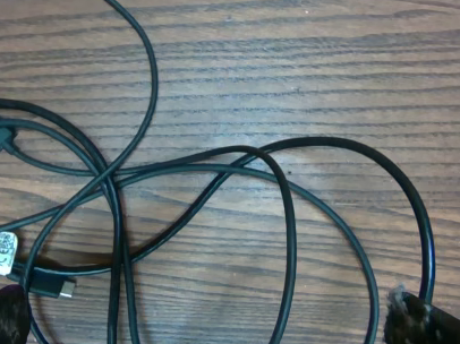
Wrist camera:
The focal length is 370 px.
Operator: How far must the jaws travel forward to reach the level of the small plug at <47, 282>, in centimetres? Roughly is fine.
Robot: 8cm from the fingertips.
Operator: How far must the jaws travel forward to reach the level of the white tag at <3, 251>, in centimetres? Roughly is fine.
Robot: 8cm from the fingertips.
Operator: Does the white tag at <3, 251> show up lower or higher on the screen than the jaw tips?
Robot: In the picture, the white tag at <3, 251> appears higher than the jaw tips.
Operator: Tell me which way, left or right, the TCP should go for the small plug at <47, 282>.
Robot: That's left.
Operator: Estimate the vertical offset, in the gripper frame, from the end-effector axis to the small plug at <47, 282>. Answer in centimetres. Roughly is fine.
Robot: Move 6cm down.
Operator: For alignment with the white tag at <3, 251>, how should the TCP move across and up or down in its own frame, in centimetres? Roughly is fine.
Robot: Move the gripper 10cm left and 4cm down.
